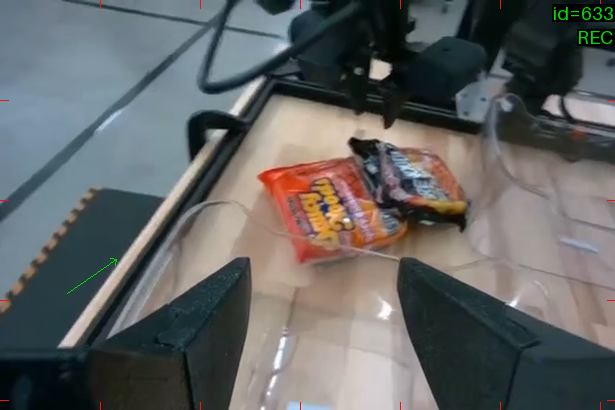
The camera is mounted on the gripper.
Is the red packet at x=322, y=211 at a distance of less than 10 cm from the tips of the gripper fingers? nope
